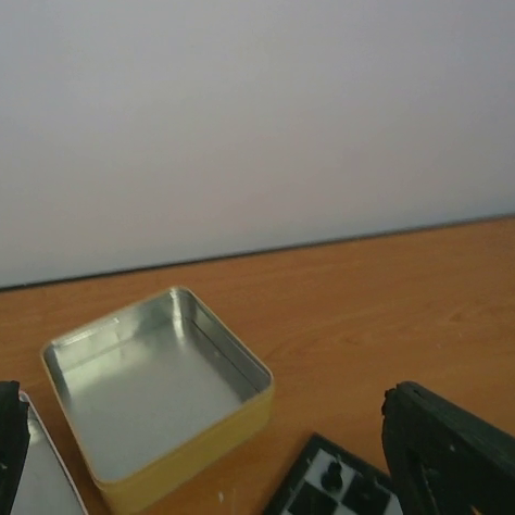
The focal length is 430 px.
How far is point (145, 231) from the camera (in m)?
0.641
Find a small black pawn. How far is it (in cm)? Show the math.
Position in the image: (331, 481)
Edge pixels: (331, 462), (331, 491)
Apparent span = 491 - 462 = 29 px
Actual span ≈ 2.3 cm
Depth = focal length · actual span / apparent span = 430 · 2.3 / 29 = 34.1 cm
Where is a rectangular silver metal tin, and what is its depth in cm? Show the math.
Position in the image: (153, 373)
Edge pixels: (68, 419), (233, 337)
Apparent span = √((233 - 68)² + (419 - 337)²) = 184 px
Actual span ≈ 19.2 cm
Depth = focal length · actual span / apparent span = 430 · 19.2 / 184 = 44.9 cm
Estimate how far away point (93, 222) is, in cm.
61.6
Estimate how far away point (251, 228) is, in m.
0.672
